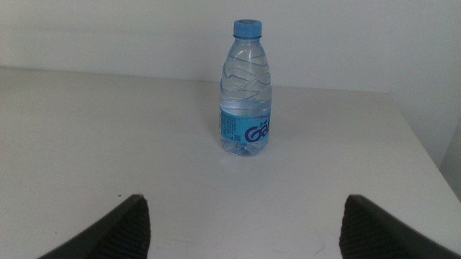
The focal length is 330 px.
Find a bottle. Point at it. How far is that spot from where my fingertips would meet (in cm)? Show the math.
Where the fingertips would meet: at (248, 215), depth ≈ 11.9 cm
Bottle: at (245, 96), depth ≈ 38.1 cm
Ahead = object depth − fingertip depth = 38.1 − 11.9 = 26.2 cm
Right of the fingertips ≈ 1.1 cm
Down from the fingertips ≈ -6.9 cm
Total distance = √(ahead² + right² + down²) = √(26.2² + 1.1² + (-6.9)²) = 27.1 cm
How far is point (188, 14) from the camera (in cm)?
59.0
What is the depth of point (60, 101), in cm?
55.6
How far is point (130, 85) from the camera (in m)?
0.620
